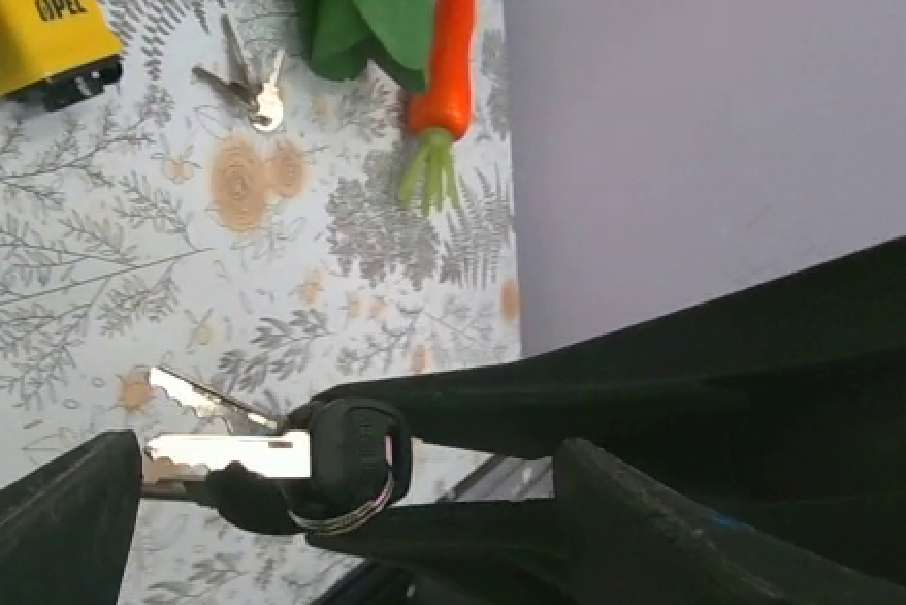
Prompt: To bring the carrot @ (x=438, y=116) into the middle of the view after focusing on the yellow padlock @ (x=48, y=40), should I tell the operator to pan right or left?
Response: right

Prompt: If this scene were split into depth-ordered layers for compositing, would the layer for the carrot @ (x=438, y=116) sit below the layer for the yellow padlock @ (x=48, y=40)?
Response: yes

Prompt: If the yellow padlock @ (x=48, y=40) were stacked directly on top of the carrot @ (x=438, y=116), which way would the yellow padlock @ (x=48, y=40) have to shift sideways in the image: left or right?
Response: right

